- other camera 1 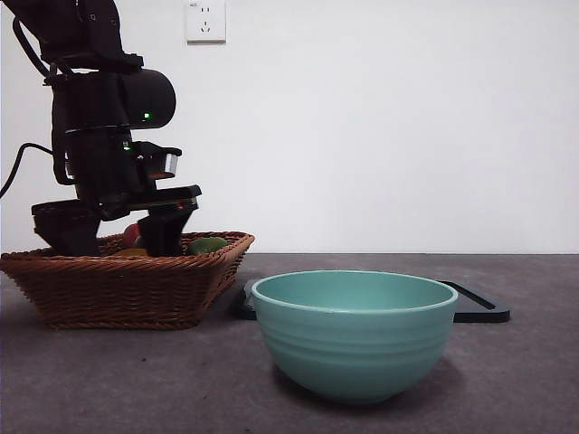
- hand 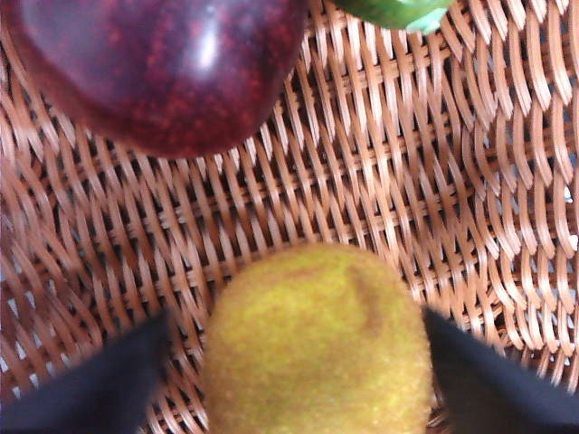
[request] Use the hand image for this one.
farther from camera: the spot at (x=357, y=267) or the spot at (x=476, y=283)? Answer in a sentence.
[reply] Depth comparison of the spot at (x=357, y=267) and the spot at (x=476, y=283): the farther is the spot at (x=476, y=283).
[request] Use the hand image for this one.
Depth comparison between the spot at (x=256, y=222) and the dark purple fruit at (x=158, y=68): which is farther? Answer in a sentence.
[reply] Between the spot at (x=256, y=222) and the dark purple fruit at (x=158, y=68), the more distant from the lens is the spot at (x=256, y=222).
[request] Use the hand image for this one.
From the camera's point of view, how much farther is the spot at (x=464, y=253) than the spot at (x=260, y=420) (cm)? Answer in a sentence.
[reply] Compared with the spot at (x=260, y=420), the spot at (x=464, y=253) is farther from the lens by 5.2 cm.
